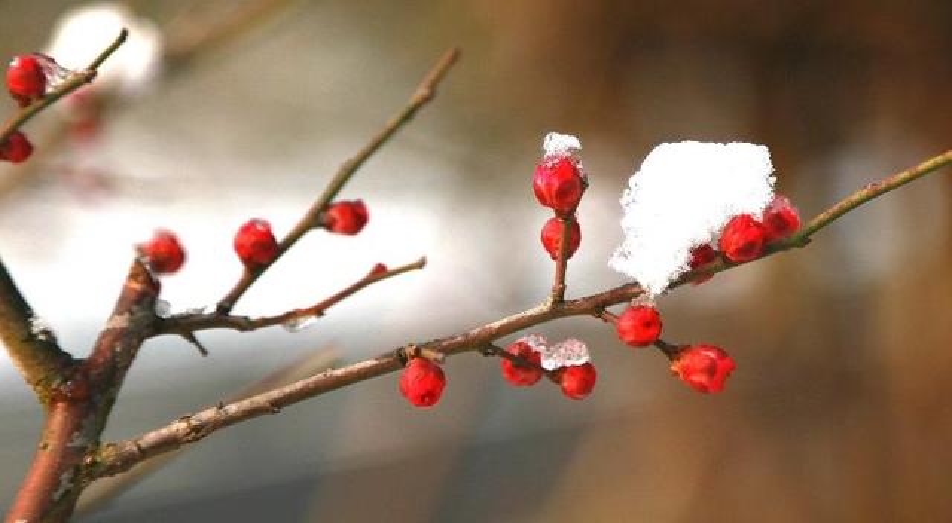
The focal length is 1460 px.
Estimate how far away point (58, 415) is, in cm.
18.1
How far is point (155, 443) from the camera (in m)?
0.182
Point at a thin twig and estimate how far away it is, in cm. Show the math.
Pixel: (347, 173)
Edge pixels: (222, 312), (457, 51)
Size in the image = sqrt((457 - 222)^2 + (312 - 51)^2) = 351 px
True size: about 4.7 cm
Depth = focal length * true size / size in the image = 1460 * 4.7 / 351 = 19.5 cm
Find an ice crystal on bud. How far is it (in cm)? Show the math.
Pixel: (687, 205)
Edge pixels: (615, 269), (756, 144)
Size in the image = sqrt((756 - 615)^2 + (269 - 144)^2) = 188 px
True size: about 2.6 cm
Depth = focal length * true size / size in the image = 1460 * 2.6 / 188 = 20.2 cm
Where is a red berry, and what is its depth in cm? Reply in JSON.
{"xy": [704, 367], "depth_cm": 19.7}
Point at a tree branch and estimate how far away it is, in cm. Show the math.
Pixel: (449, 348)
Edge pixels: (87, 473), (949, 158)
Size in the image = sqrt((949 - 87)^2 + (473 - 158)^2) = 918 px
True size: about 11.4 cm
Depth = focal length * true size / size in the image = 1460 * 11.4 / 918 = 18.1 cm
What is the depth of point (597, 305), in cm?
18.2
